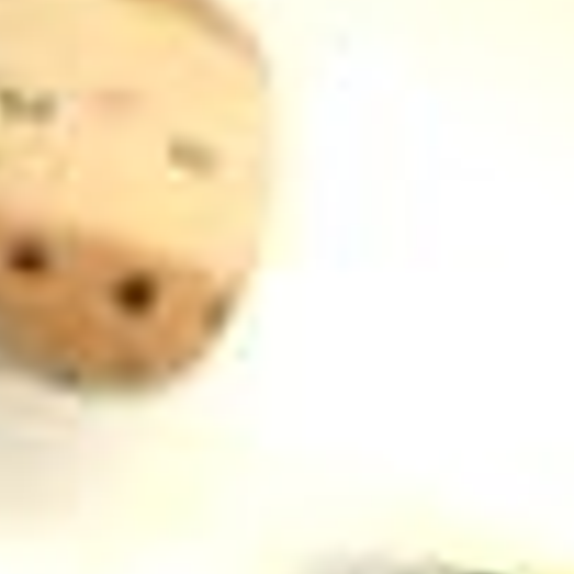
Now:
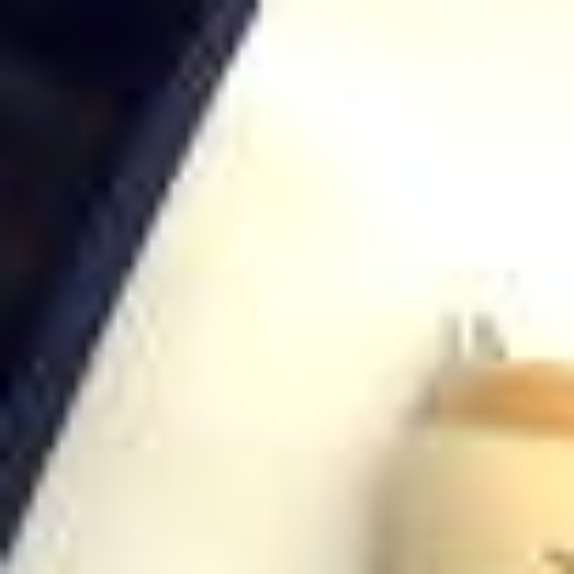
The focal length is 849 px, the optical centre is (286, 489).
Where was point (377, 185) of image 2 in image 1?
out of view
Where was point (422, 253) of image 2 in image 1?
out of view
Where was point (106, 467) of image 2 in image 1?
out of view
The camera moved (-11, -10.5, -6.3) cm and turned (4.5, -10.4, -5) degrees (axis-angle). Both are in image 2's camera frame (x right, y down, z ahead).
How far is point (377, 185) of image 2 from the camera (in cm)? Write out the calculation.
Match in image 1: out of view, so can't triangulate
Depth ≈ 32.6 cm
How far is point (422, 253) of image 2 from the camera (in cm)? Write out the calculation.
Match in image 1: out of view, so can't triangulate
Depth ≈ 33.2 cm
